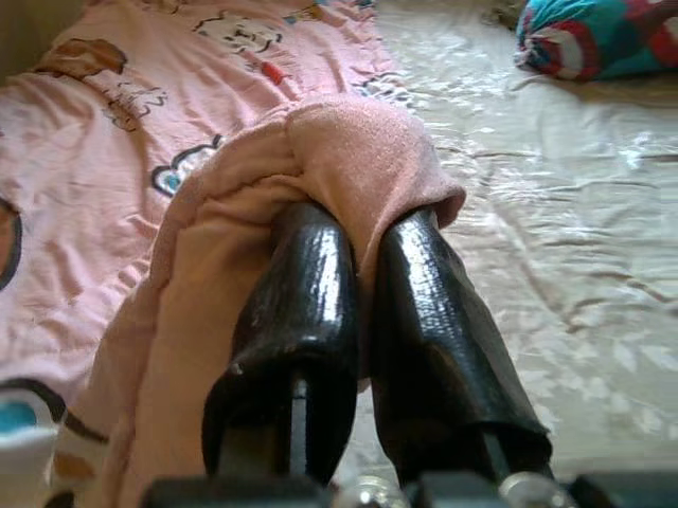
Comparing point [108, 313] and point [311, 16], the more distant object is point [311, 16].
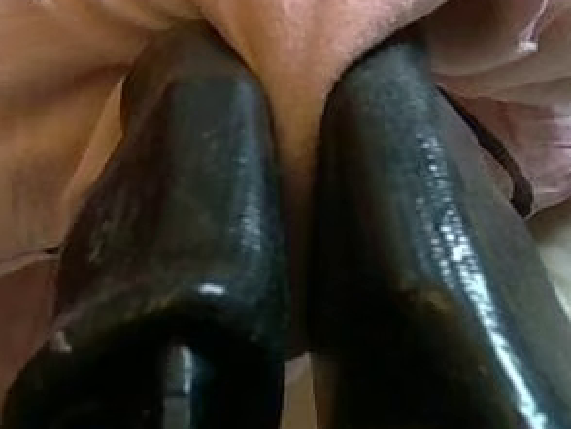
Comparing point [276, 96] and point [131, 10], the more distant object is point [131, 10].
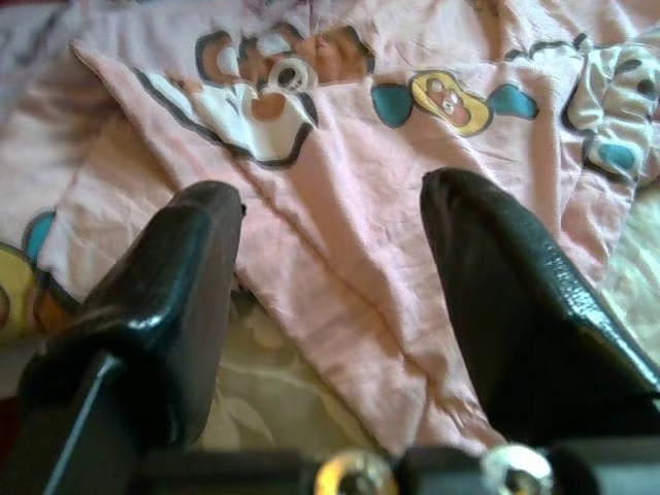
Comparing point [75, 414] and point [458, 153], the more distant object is point [458, 153].
